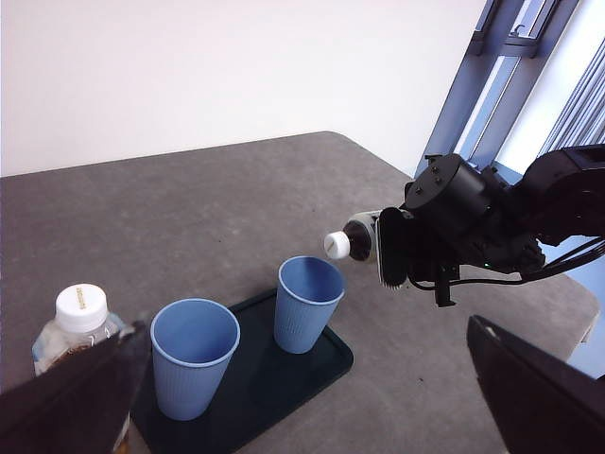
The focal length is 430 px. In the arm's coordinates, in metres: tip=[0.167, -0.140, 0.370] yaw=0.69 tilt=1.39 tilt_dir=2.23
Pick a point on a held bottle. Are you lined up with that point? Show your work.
Held bottle: at (358, 239)
Spot straight below the gripper: below the picture
Error right in the picture ≈ 0.085 m
Error up in the picture ≈ 0.314 m
Picture right, in the arm's axes = (cos(yaw), sin(yaw)) = (cos(0.69), sin(0.69)) = (0.771, 0.637)
Picture up, in the arm's axes = (-sin(yaw), cos(yaw)) = (-0.637, 0.771)
Move = error right × picture right + error up × picture up = 0.085 × (0.771, 0.637) + 0.314 × (-0.637, 0.771) = (-0.134, 0.296) m
New position = tip + move = (0.167, -0.140) + (-0.134, 0.296) = (0.033, 0.156) m
Length of the move = √((-0.134)² + 0.296²) = 0.325 m
Lined up (within 0.02 m)? 0.325 ≥ 0.02, so no
